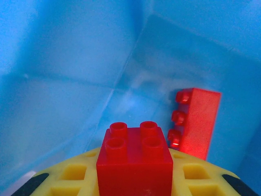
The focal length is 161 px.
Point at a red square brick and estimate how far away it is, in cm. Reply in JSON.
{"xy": [134, 159], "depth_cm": 5.7}
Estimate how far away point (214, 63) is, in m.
0.132
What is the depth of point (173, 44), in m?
0.134
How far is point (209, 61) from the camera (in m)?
0.133
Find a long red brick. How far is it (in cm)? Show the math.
Pixel: (196, 122)
Endpoints: (171, 117), (214, 126)
Span in the image = √((214 − 171)² + (126 − 117)²) = 44 px
Real span ≈ 3.1 cm
Distance from the camera = focal length × real span ÷ span in the image = 161 × 3.1 ÷ 44 = 11.3 cm
